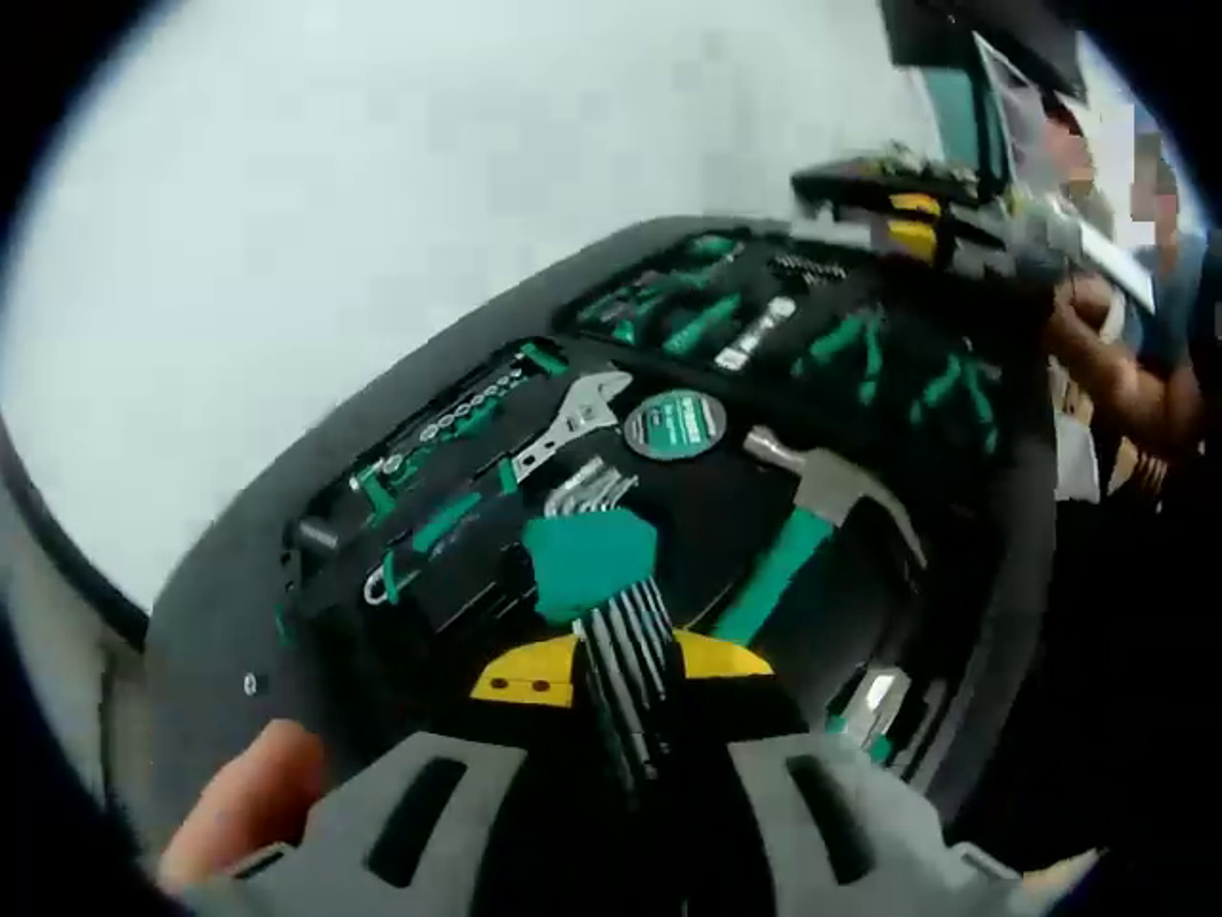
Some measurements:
**Question:** How wide is the round green-faced tape measure at pixel x=676, y=425, for grasping purposes? Use a full sentence.
**Answer:** Edge to edge, the round green-faced tape measure at pixel x=676, y=425 spans 0.055 meters.

